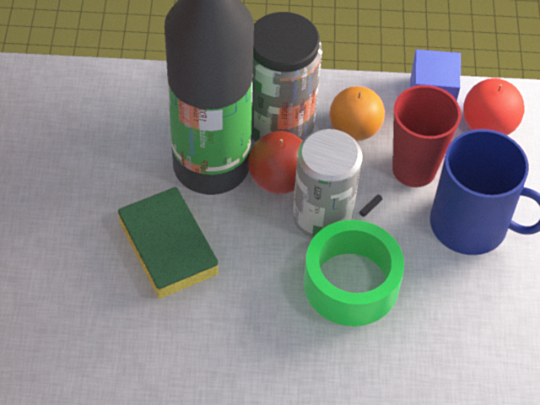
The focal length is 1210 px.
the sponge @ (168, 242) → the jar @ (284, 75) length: 0.22 metres
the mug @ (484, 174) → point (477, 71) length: 1.38 metres
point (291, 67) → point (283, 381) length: 0.33 metres
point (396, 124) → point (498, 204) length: 0.14 metres
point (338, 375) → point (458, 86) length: 0.37 metres
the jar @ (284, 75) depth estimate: 1.28 metres
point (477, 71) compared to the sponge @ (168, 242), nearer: the sponge @ (168, 242)
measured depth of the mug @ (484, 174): 1.34 metres
